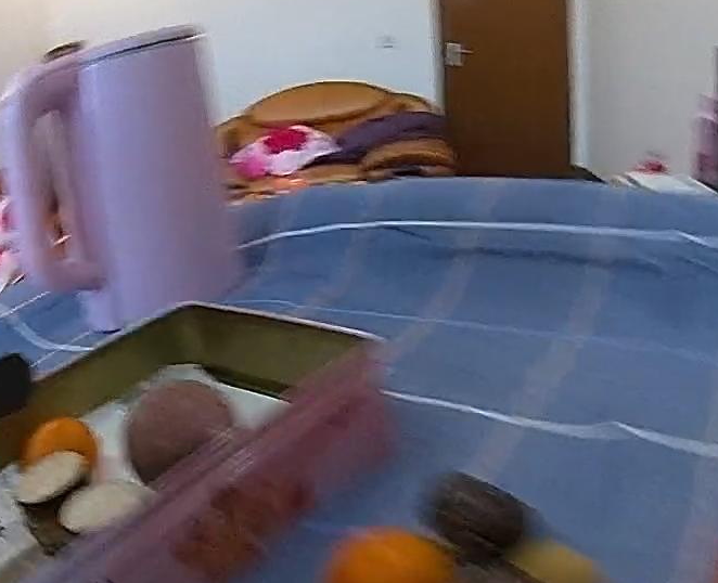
Depth of pixel <24, 431> from the viewer?
(A) 6cm (B) 3cm (C) 14cm (D) 30cm
-> D
Depth-wise, which is further back, pixel <547, 144> or pixel <662, 181>?
(A) pixel <662, 181> (B) pixel <547, 144>
-> B
Tell me how far into the scene pixel <553, 43> sits, measured from the camera.
(A) 766cm (B) 412cm
-> B
